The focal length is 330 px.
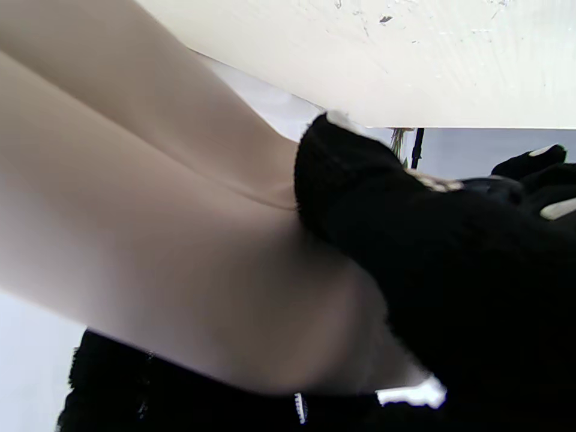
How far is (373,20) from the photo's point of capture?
0.323m

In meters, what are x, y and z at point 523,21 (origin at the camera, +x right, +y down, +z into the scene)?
(0.208, -0.172, 0.293)

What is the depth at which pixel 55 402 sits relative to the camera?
0.392m

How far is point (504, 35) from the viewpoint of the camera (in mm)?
324

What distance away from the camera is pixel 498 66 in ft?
1.320

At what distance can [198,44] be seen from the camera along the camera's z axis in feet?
1.380

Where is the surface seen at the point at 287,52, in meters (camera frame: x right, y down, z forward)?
(-0.002, -0.215, 0.429)

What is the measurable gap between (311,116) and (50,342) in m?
0.597

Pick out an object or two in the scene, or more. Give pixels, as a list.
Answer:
- pouch (115,239)

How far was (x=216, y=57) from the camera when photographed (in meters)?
0.465

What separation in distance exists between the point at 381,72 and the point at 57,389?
0.597 metres

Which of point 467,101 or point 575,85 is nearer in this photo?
point 575,85

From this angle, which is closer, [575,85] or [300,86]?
[575,85]

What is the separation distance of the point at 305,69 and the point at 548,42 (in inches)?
11.25

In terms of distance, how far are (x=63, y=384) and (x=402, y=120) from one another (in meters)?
0.797

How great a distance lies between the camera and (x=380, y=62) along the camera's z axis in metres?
0.434

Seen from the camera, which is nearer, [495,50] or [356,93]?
[495,50]

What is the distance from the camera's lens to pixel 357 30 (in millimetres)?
346
